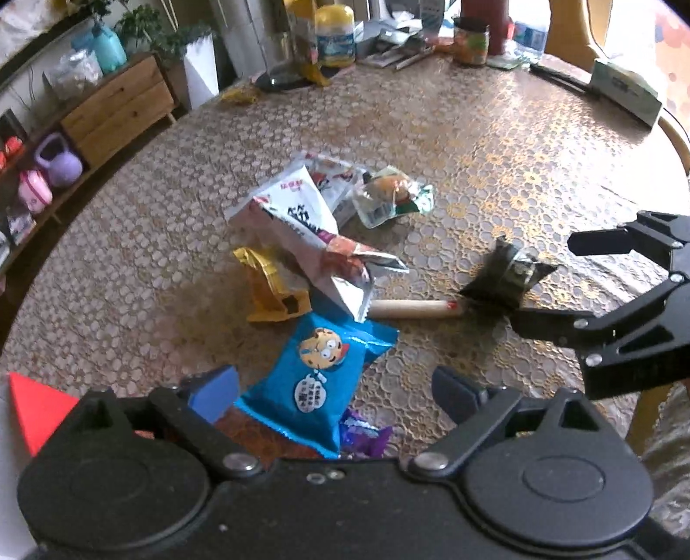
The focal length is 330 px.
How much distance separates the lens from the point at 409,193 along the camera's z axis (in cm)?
24.5

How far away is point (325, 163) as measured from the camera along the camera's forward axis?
0.268m

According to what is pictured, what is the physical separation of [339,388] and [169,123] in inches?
67.14

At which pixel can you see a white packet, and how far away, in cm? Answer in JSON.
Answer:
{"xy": [297, 223], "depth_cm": 20.5}

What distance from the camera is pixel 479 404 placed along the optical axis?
96 millimetres

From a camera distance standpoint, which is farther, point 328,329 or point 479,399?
point 328,329

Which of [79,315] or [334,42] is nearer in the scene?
[79,315]

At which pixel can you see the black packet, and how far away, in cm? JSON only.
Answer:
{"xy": [506, 275], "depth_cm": 19.9}

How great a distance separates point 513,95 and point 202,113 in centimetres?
48.4

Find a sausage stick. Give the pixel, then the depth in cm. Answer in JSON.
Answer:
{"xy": [410, 308], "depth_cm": 21.6}

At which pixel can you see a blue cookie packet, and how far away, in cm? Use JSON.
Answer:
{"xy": [318, 379], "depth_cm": 17.6}

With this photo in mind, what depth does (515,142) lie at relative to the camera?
32.1cm

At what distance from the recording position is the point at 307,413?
0.170 m

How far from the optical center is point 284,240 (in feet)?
0.683

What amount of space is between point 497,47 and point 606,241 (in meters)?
0.521

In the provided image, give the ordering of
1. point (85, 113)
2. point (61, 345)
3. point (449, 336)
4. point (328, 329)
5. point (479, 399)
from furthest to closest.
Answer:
point (85, 113), point (61, 345), point (449, 336), point (328, 329), point (479, 399)

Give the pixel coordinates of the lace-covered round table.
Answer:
(497,140)

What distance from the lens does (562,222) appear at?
255 mm

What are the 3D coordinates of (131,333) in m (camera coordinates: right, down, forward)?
(-0.188, 0.046, 0.240)

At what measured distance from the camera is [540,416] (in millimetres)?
74

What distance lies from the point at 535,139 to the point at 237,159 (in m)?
0.361

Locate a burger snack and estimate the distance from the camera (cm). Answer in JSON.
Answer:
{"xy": [392, 194], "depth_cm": 24.3}

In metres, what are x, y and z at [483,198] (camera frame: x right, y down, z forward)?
(0.129, -0.077, 0.277)
